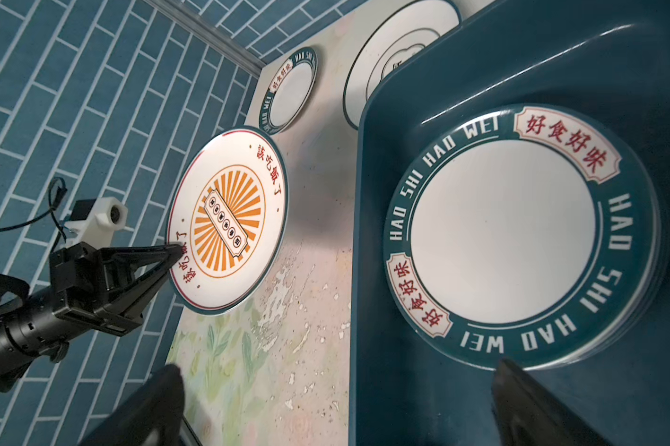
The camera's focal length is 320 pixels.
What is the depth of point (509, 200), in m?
0.225
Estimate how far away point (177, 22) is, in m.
0.750
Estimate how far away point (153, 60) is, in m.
0.719
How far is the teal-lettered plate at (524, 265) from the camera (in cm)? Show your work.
Physical size ~ 17.0 cm
Edges: (475, 117), (570, 362)
Size in the image = sqrt((570 - 475)**2 + (362 - 117)**2) = 263 px
Depth = focal length * physical size / size in the image = 320 * 17.0 / 263 = 20.7 cm
